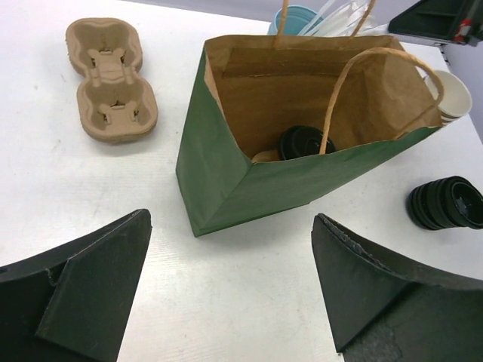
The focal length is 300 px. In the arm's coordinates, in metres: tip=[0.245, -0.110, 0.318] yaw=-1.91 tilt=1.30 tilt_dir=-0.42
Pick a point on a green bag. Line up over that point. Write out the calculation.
Green bag: pixel (227, 173)
Going straight down, the gripper lands at: (175, 277)
Error right in the picture ≈ 0.018 m
Error up in the picture ≈ 0.065 m
Picture right, in the arm's axes = (cos(yaw), sin(yaw)) = (cos(-1.91), sin(-1.91)) = (-0.333, -0.943)
Picture up, in the arm's axes = (-sin(yaw), cos(yaw)) = (0.943, -0.333)
Move = error right × picture right + error up × picture up = 0.018 × (-0.333, -0.943) + 0.065 × (0.943, -0.333) = (0.055, -0.039) m
Target = tip + move = (0.245, -0.110) + (0.055, -0.039) = (0.300, -0.149) m
Length of the move = √(0.055² + (-0.039)²) = 0.067 m
Lined up to begin with (within 0.02 m)? 0.067 ≥ 0.02, so no
